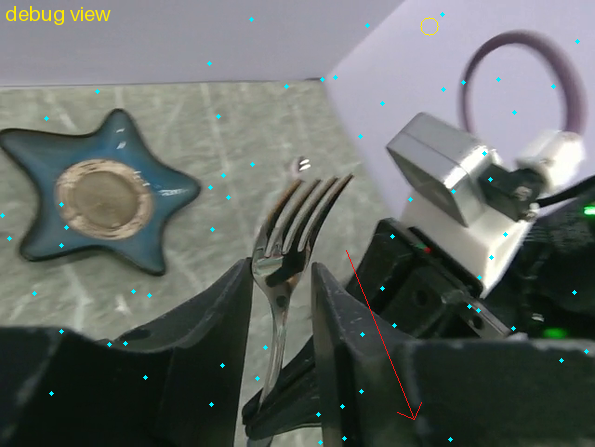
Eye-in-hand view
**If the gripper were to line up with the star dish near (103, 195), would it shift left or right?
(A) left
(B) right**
A

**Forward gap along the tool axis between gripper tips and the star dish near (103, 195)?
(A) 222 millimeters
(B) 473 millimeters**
A

